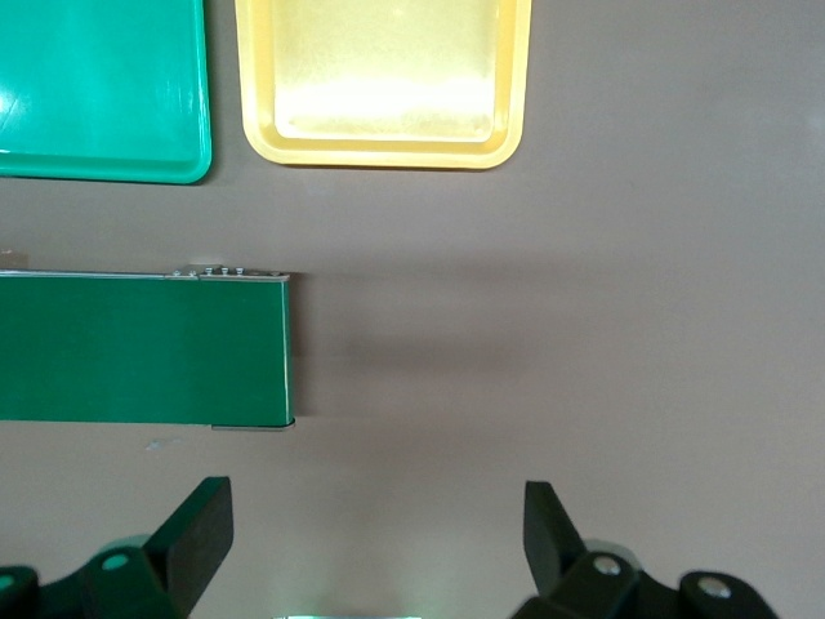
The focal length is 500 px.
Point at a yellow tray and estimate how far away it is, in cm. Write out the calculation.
Location: (353, 83)
Edge pixels: (241, 84), (525, 84)
Size in the image = 525 - 241 = 284 px
Real size ≈ 26.6 cm
Distance = focal length · real size / size in the image = 500 · 26.6 / 284 = 46.8 cm
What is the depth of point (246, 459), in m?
0.591
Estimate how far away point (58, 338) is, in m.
0.476
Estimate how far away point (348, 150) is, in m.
0.485
